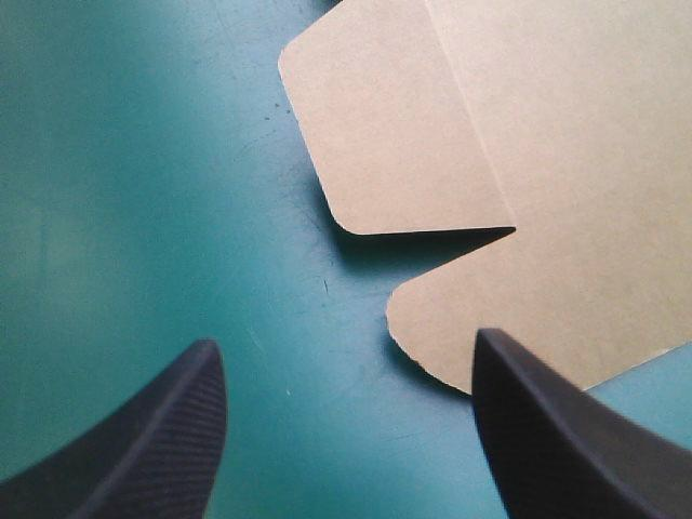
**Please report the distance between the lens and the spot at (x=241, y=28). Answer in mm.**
435 mm

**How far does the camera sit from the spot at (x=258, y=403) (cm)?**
31.9 cm

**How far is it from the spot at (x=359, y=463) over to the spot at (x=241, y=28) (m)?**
0.336 m

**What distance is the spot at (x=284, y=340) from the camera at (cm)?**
33.4 cm

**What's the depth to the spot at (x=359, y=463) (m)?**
0.304 m

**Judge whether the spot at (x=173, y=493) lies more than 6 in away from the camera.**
nope

